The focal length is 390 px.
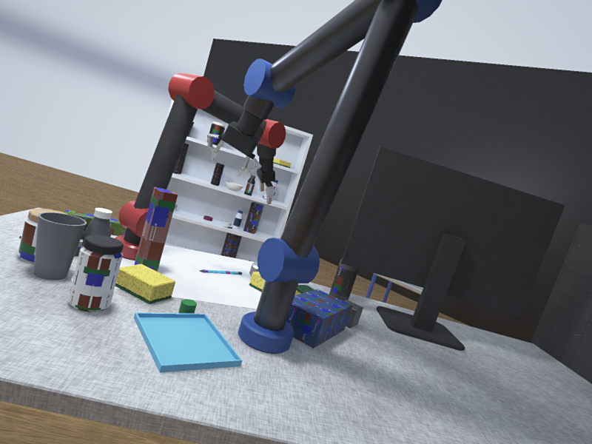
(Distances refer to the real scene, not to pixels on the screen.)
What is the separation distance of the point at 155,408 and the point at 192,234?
6.991ft

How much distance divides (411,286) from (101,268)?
7.111 ft

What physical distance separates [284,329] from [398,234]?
1.552 ft

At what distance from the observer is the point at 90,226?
2.421 feet

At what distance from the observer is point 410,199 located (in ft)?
3.410

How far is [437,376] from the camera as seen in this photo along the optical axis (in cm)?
81.9

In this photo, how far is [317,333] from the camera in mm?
764

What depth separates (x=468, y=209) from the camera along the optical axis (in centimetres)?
104.8

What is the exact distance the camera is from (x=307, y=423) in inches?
20.98

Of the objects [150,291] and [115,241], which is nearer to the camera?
[115,241]

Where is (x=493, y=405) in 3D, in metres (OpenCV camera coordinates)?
(0.387, 0.361, 0.762)

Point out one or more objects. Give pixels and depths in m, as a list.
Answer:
- box [317, 317]: 0.764 m
- monitor [448, 240]: 1.031 m
- jar [95, 273]: 0.629 m
- tray [185, 342]: 0.638 m

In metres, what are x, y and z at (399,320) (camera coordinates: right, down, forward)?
(0.290, 0.275, 1.089)

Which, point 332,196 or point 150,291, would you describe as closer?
point 332,196

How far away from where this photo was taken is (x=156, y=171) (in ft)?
3.068

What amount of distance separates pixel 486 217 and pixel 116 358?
0.944 metres

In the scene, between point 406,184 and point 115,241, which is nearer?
point 115,241

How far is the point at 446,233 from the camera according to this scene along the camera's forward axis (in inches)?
41.56
